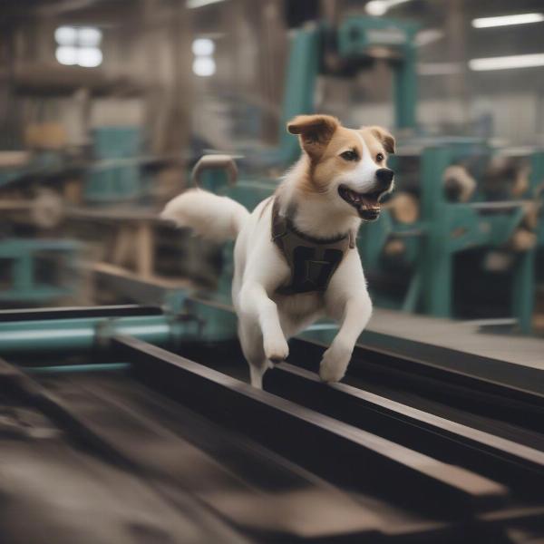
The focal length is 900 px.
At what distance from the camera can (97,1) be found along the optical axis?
1719 cm

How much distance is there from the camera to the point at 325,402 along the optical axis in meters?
2.80

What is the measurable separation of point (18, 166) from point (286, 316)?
7.12 metres

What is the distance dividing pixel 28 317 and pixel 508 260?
3.58 m

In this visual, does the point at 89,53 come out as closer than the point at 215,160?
No

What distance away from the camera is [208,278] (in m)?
6.35

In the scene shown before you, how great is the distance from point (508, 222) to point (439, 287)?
68 cm

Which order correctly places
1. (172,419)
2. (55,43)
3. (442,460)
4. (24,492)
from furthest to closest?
(55,43) > (172,419) > (442,460) > (24,492)

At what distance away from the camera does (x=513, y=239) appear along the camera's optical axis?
19.4 ft

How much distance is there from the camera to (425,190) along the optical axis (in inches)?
220

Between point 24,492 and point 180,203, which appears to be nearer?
point 24,492

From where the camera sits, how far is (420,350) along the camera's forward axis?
3.46 meters

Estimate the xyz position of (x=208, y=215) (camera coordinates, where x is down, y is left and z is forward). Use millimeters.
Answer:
(-203, 229, 3242)

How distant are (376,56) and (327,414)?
367cm

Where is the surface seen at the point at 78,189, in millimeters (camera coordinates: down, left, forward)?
(-909, 2145, 10008)

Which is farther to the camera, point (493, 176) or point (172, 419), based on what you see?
point (493, 176)

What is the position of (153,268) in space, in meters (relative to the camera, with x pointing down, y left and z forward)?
(-0.03, 1.19, 9.09)

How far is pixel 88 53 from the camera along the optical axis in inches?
644

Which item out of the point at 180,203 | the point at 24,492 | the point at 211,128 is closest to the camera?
the point at 24,492

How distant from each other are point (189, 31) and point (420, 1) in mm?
4233

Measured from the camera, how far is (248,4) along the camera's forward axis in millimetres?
14914

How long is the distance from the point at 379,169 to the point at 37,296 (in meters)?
4.09

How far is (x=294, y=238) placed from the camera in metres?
2.69
